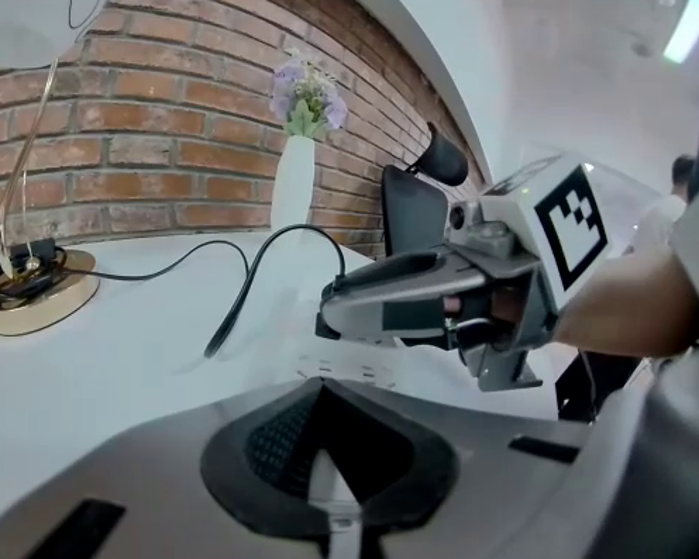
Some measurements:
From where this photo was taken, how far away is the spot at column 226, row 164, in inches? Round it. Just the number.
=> 14
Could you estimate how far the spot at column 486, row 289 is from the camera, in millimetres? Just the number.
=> 114
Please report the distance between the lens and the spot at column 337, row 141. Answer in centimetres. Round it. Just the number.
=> 54
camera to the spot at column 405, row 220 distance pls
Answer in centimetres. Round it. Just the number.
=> 72
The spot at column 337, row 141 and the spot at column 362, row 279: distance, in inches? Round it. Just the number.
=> 21
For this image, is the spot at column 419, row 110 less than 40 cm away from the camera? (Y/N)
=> N
